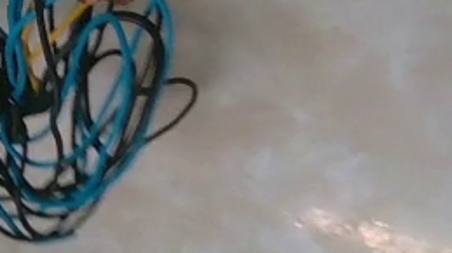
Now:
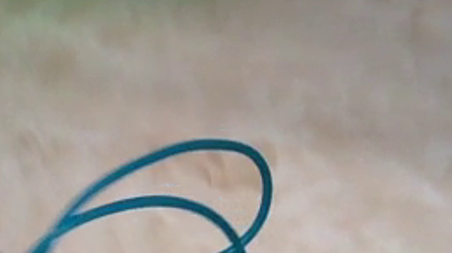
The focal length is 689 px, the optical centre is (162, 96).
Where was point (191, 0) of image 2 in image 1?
out of view
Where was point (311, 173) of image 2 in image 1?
out of view
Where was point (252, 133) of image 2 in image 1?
out of view
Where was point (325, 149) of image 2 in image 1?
out of view
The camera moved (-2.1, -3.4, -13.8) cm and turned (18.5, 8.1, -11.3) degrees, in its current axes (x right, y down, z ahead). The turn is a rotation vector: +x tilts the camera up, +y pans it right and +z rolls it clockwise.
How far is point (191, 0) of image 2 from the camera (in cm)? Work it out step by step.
Match in image 1: out of view, so can't triangulate
Depth ≈ 37.7 cm
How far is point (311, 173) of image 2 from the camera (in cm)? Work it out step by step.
Match in image 1: out of view, so can't triangulate
Depth ≈ 32.3 cm
